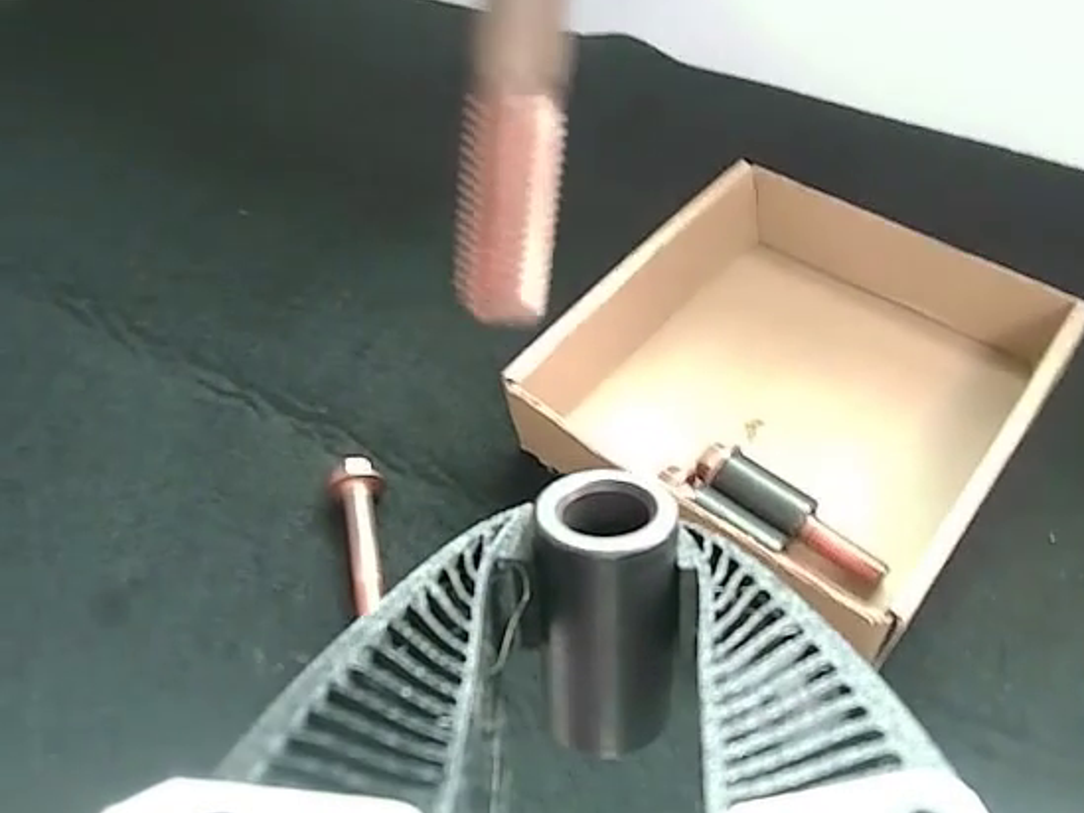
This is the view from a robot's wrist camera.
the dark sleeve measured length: 0.042 m
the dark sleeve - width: 0.018 m
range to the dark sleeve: 0.118 m
